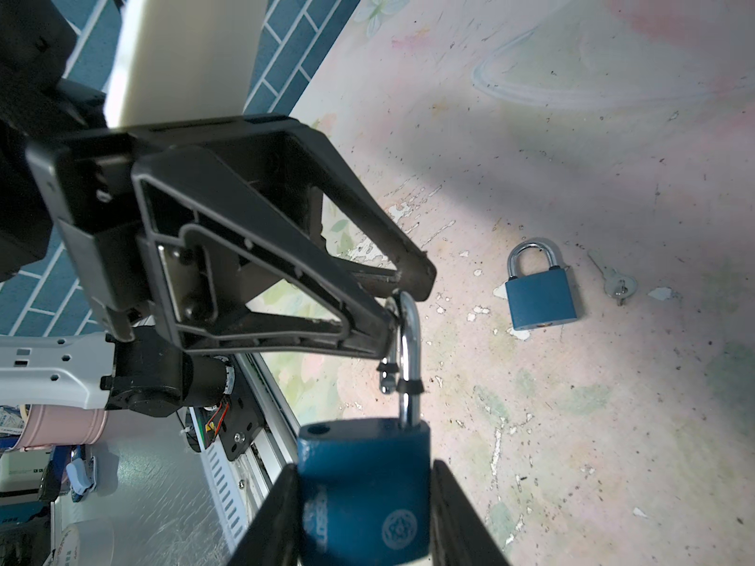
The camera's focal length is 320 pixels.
One person says the padlock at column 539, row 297 is left of the lock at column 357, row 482 in the camera view; another says right. Which word did the mistaken person use: left or right?
[A] right [B] left
Answer: B
Drag the padlock horizontally toward the nearest side edge of the frame. Which of its sides is at the front, right or left?
[A] left [B] right
Answer: B
If a background remover erased everything farther away than the nearer of the lock and the padlock, would the lock survive?
[A] yes [B] no
Answer: A
Which side of the silver shackle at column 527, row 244, right or left in the camera view, faces away from the lock?
[A] right [B] left
Answer: A
A card covers exactly one half of the image, left or right. Which half must it be if the silver shackle is hidden?
[A] left [B] right
Answer: B
